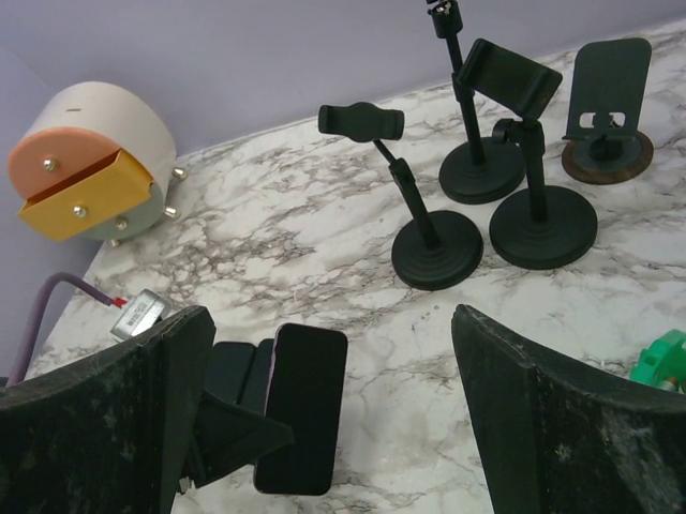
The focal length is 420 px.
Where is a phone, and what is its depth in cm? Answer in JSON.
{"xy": [308, 363], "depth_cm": 39.1}
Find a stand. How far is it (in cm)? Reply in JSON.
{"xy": [436, 252], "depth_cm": 50.3}
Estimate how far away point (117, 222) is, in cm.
77.3
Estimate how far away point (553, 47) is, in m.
0.651
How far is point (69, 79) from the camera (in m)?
0.865
